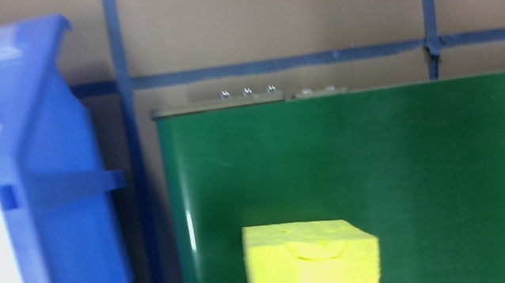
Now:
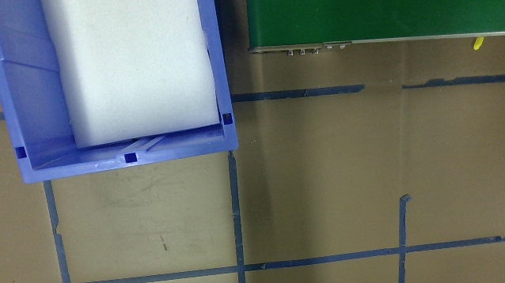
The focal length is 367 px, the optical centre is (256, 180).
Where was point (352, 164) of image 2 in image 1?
out of view
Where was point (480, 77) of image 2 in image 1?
out of view
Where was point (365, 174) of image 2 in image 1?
out of view
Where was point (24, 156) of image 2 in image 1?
out of view
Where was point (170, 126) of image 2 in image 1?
out of view
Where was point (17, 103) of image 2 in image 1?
out of view
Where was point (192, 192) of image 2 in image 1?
out of view
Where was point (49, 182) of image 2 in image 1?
out of view
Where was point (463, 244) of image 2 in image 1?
out of view
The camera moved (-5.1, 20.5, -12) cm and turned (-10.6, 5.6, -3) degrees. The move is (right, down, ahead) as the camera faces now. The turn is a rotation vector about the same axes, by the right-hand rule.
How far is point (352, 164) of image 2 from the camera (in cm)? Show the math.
Match in image 1: out of view, so can't triangulate
Depth by eye ≈ 50.8 cm
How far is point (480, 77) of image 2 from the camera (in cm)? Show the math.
Match in image 1: out of view, so can't triangulate
Depth by eye ≈ 49.5 cm
